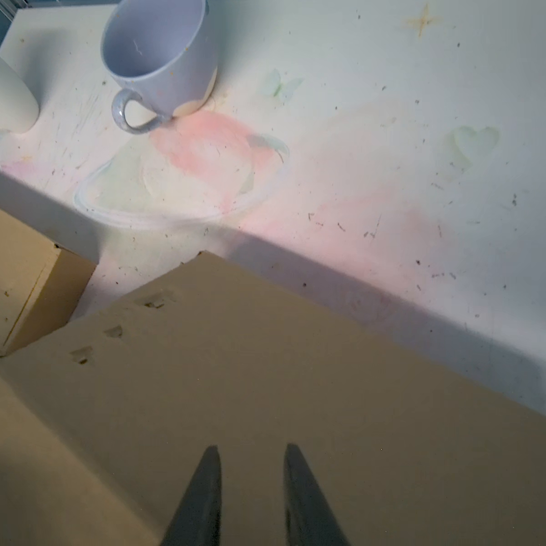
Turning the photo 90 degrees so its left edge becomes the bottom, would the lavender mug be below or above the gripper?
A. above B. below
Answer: B. below
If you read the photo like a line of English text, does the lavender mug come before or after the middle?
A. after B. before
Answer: B. before
